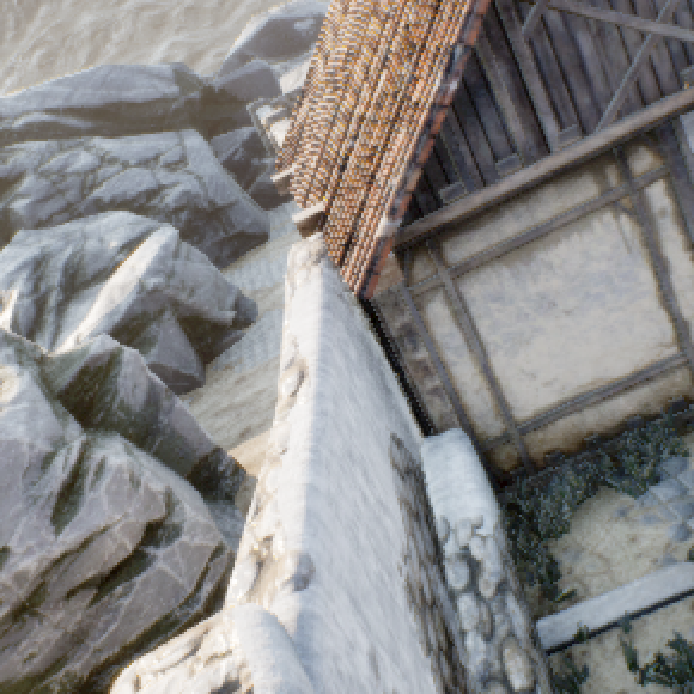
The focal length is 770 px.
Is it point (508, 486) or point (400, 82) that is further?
point (508, 486)

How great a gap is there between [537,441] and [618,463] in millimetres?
774

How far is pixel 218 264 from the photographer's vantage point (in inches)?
810

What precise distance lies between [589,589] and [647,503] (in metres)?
1.06

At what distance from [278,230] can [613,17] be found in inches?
628

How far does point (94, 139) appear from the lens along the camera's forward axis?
22518 millimetres

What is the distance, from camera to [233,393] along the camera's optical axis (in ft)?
43.1

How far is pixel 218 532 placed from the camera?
26.4ft

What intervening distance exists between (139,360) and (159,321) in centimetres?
429

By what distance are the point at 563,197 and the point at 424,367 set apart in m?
1.96

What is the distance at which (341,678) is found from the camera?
3.18 m

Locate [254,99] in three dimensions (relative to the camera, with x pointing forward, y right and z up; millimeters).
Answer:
(26023, -3283, 8715)

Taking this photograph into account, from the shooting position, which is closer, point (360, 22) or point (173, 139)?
point (360, 22)

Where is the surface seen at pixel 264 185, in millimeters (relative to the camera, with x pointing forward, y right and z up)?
(24084, -2719, 5228)

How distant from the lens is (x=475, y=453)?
7529 mm

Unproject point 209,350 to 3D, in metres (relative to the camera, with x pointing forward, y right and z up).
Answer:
(14.95, -2.77, -0.04)

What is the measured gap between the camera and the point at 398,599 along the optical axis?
4670 millimetres

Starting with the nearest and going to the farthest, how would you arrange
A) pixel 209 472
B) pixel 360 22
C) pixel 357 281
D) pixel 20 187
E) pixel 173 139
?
1. pixel 357 281
2. pixel 360 22
3. pixel 209 472
4. pixel 20 187
5. pixel 173 139

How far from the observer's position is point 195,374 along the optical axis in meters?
13.8

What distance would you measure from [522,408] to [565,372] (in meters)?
0.52

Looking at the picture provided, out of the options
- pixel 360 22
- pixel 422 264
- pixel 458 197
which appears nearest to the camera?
pixel 458 197

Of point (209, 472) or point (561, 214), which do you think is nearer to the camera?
point (561, 214)

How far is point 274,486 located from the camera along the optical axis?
411 cm
